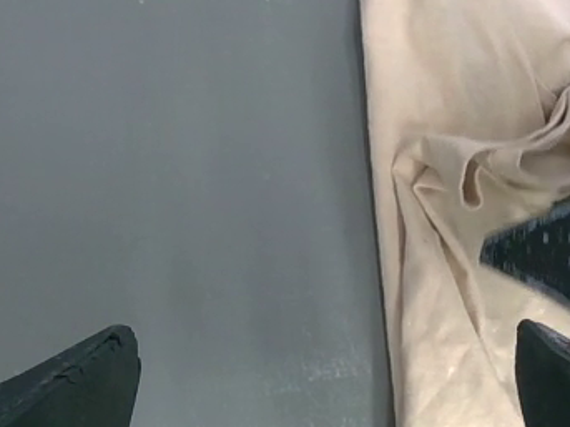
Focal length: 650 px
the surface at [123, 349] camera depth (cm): 13.9
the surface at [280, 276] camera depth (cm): 28.5
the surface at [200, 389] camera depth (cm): 26.5
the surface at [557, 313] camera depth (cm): 30.8
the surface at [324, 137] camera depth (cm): 30.5
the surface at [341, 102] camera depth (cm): 31.1
